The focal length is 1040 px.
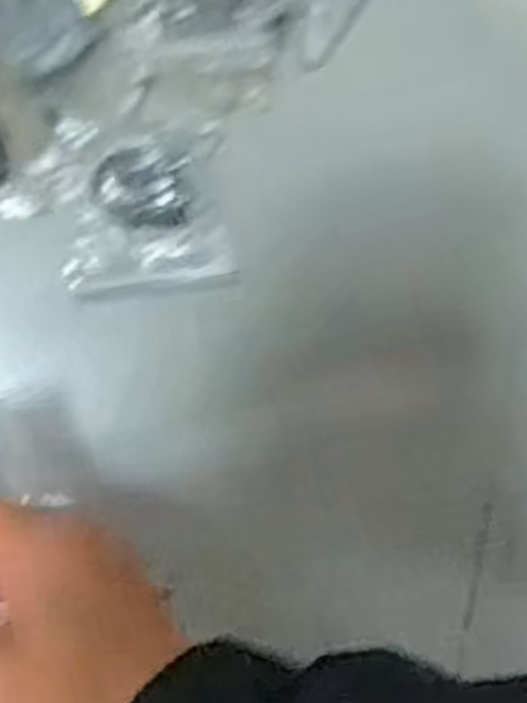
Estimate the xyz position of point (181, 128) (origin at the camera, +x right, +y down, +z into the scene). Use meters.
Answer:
(-0.035, -0.093, 0.454)

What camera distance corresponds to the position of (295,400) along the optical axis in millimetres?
474

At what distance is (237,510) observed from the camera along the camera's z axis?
46.2 centimetres

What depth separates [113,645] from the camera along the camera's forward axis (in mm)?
266

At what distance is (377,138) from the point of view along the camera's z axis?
0.474 meters

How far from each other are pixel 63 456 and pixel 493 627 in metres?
0.209

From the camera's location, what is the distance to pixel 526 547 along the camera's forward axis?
18.75 inches

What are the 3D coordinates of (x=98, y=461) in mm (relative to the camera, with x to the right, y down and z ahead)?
(-70, 47, 441)

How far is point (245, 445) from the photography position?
0.467 meters

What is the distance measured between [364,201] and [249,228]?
0.173ft

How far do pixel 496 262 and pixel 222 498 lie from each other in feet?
0.542

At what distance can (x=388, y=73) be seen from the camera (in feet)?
1.551

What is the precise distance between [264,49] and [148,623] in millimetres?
258

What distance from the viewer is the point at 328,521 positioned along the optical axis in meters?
0.471

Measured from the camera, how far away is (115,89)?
0.454 metres

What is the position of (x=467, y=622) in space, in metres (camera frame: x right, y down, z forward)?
(0.094, 0.124, 0.468)

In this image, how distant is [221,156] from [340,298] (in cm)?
8.1

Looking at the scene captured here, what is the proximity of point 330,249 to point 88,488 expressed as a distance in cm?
15.1
